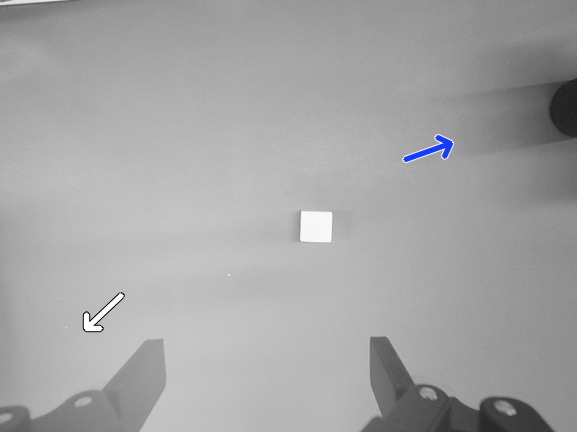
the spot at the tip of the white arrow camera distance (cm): 62.9
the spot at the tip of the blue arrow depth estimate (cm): 57.8
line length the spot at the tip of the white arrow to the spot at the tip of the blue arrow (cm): 71.8
